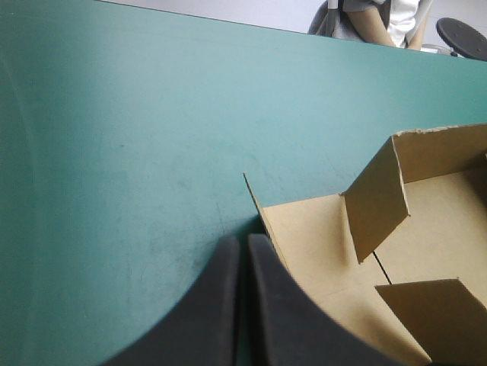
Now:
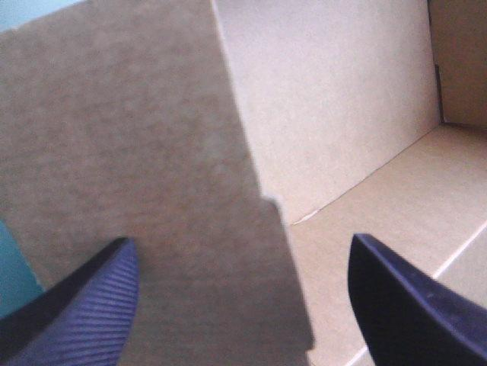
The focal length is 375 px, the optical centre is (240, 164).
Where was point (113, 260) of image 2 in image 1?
on the gripper
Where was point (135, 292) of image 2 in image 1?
on the gripper
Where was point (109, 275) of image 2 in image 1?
on the gripper
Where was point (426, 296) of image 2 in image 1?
on the gripper
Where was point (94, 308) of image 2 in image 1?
on the gripper
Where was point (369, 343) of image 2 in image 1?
on the gripper
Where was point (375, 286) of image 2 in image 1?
on the gripper
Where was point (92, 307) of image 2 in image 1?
on the gripper
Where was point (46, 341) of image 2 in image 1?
on the gripper
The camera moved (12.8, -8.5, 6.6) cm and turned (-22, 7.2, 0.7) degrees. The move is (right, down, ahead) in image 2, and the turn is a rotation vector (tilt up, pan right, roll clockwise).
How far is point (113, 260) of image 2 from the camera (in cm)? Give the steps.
Same point in image 1: it moves with the camera, so can't triangulate
Estimated depth ≈ 10.0 cm
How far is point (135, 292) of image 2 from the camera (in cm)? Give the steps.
Same point in image 1: it moves with the camera, so can't triangulate
Estimated depth ≈ 11.6 cm
